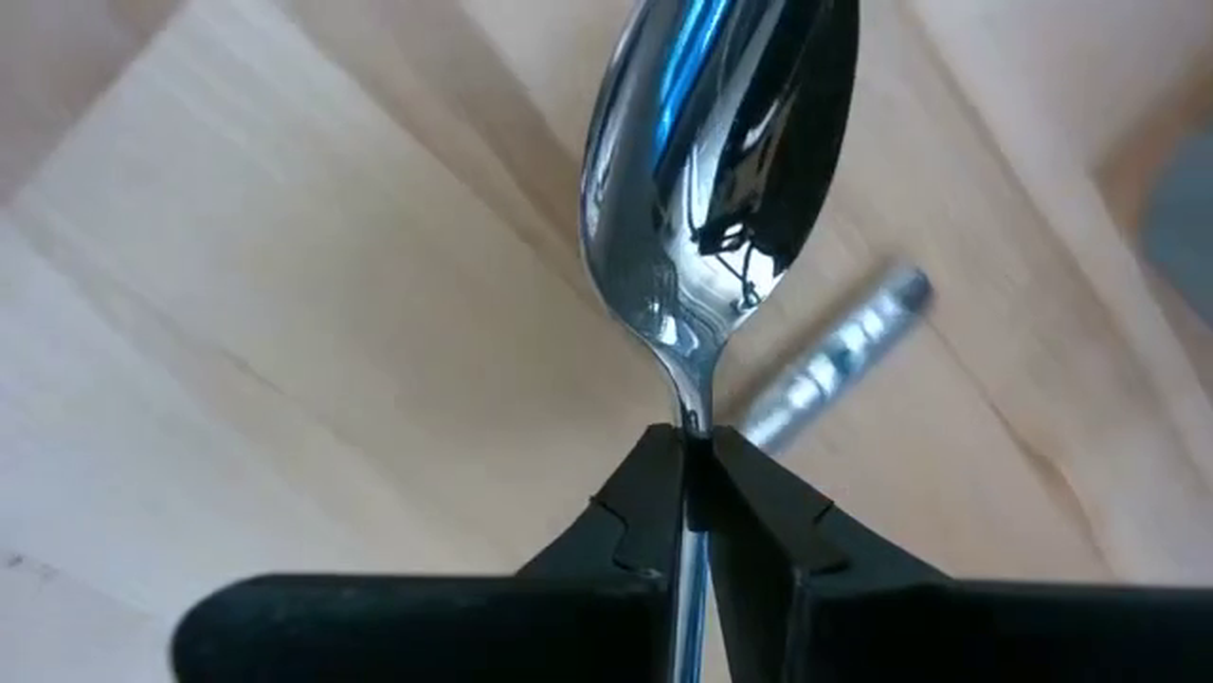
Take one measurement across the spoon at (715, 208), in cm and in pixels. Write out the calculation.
True span ≈ 3.7 cm
Endpoints: (584, 168), (806, 237)
Apparent span = √((806 - 584)² + (237 - 168)²) = 232 px
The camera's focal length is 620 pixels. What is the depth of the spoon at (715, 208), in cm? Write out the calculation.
Depth = focal length × true span / apparent span = 620 × 3.7 / 232 = 9.9 cm
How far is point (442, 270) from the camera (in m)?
0.10
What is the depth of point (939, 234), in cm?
12.7
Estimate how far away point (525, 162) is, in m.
0.10
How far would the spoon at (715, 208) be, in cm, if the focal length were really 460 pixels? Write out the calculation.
Depth = focal length × true span / apparent span = 460 × 3.7 / 232 = 7.3 cm
